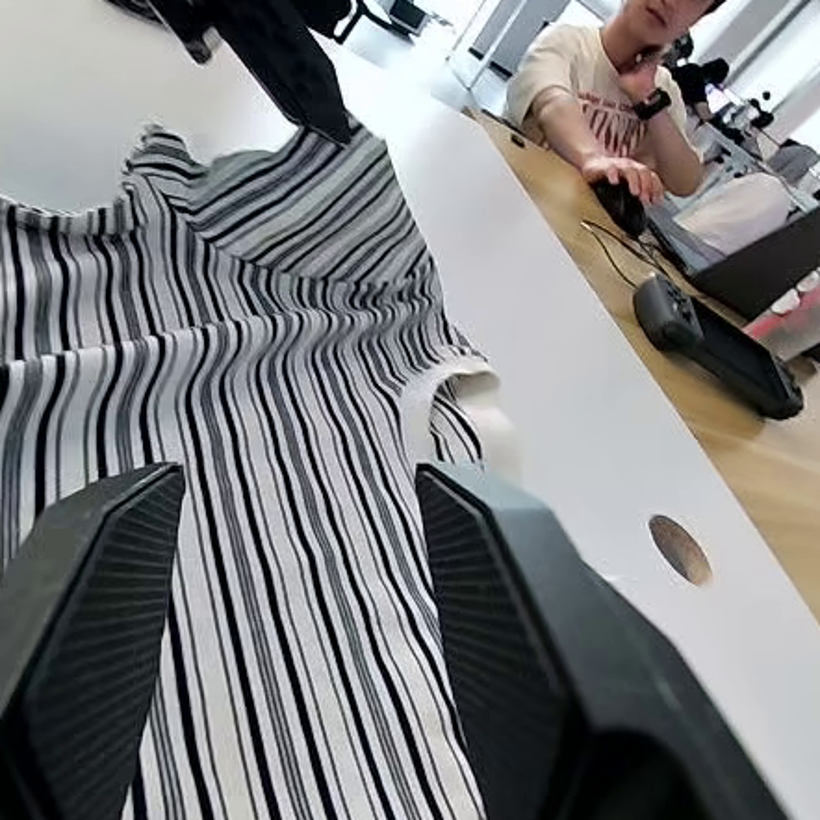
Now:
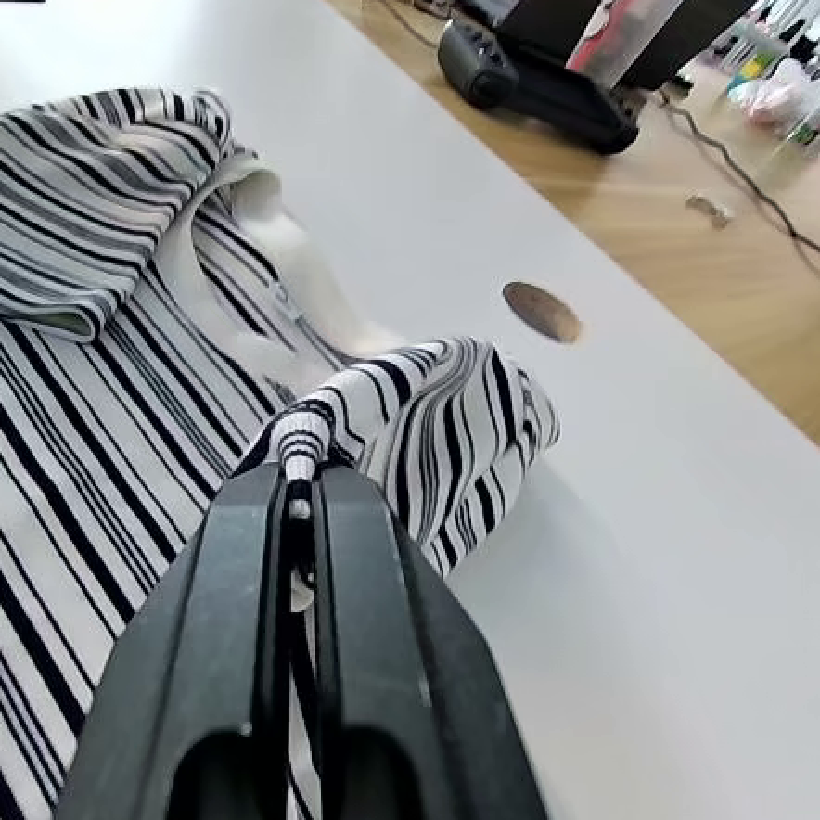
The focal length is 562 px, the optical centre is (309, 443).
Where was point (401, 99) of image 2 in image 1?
[594, 324]
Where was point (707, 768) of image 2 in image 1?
out of view
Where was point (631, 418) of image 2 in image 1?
[735, 671]
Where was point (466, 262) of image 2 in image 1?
[620, 483]
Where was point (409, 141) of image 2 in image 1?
[593, 364]
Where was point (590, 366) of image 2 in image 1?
[709, 611]
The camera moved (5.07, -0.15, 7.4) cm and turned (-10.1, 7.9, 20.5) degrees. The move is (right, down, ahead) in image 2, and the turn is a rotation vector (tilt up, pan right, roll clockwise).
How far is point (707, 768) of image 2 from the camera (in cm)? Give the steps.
In image 1: out of view, so can't triangulate
Estimated depth ≈ 17.7 cm
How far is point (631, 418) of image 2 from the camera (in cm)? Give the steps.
In image 1: (735, 671)
Lens distortion: small
Corrected for the turn = (735, 671) rotated by (10.1, -7.9, -20.5) degrees = (644, 421)
Disparity in x = 644 − 631 = 13 px
Pixels from centre = 644 − 309 = 335 px
Depth = (focal length × move right − pixels from centre × move ahead) ÷ disparity = (562 × 5.07 − 335 × 7.4) ÷ 13 = (2849.34 − 2479) ÷ 13 = 370.34 ÷ 13 = 28.5 cm
